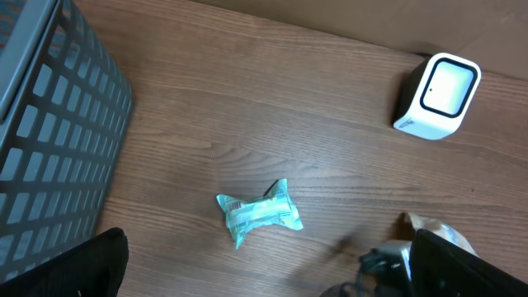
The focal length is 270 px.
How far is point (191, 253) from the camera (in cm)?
43.0
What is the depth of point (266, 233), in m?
0.44
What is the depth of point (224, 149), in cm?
46.0
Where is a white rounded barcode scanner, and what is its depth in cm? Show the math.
Location: (442, 82)
Edges: (418, 136), (453, 55)
Size in the image = √((453 - 418)² + (136 - 55)²) = 88 px
True size ≈ 13.8 cm
Depth = focal length × true size / size in the image = 270 × 13.8 / 88 = 42.3 cm
